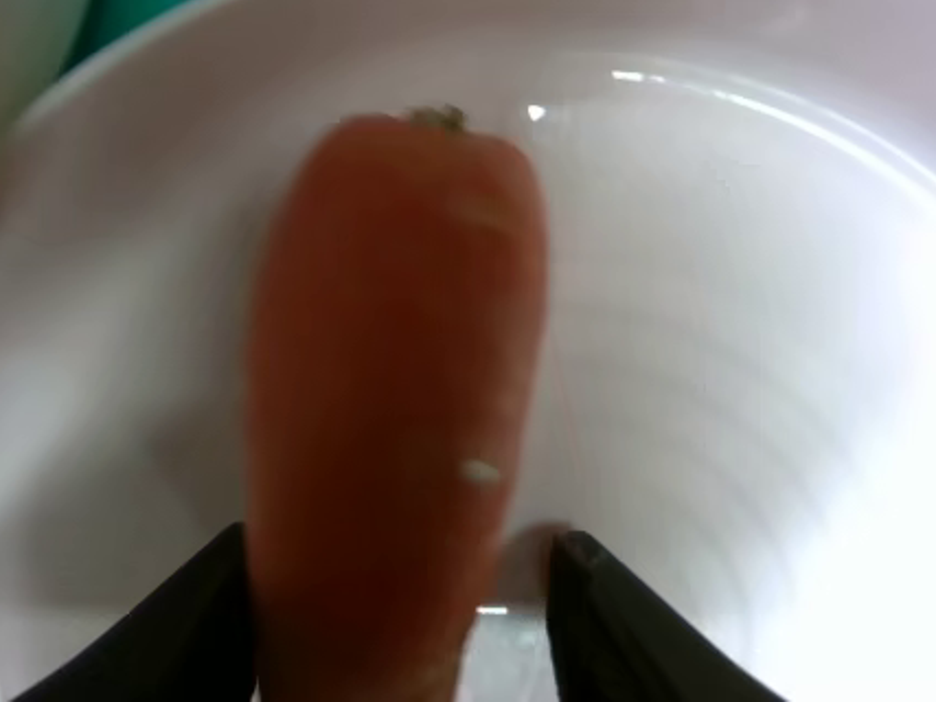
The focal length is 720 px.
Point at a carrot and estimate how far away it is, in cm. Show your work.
Position in the image: (402, 277)
Edge pixels: (248, 405), (524, 405)
Apparent size = 524 - 248 = 276 px
Physical size ~ 3.5 cm
Distance = focal length * physical size / apparent size = 720 * 3.5 / 276 = 9.1 cm
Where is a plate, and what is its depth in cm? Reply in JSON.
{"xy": [807, 121], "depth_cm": 8.6}
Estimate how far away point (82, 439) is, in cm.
9.3
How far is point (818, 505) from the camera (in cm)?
9.8
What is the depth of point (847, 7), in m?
0.073
